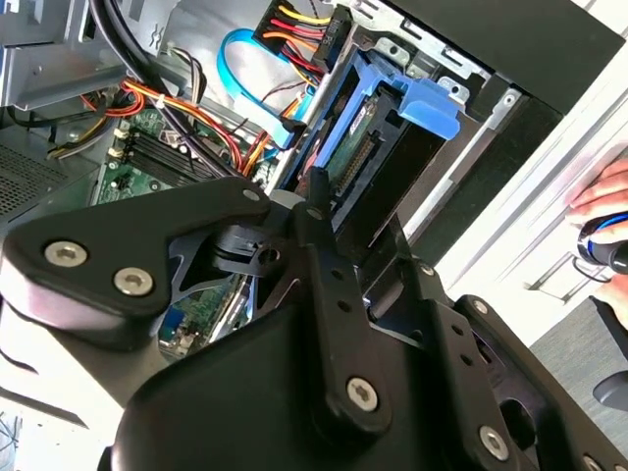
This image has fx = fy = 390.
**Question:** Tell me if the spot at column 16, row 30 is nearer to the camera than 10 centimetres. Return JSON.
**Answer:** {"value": false}

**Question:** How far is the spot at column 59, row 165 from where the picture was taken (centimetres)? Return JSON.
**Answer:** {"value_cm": 35.9}

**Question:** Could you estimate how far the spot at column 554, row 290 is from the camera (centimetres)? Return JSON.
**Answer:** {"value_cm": 42.4}

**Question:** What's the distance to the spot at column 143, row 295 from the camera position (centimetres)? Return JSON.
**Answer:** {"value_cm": 6.8}

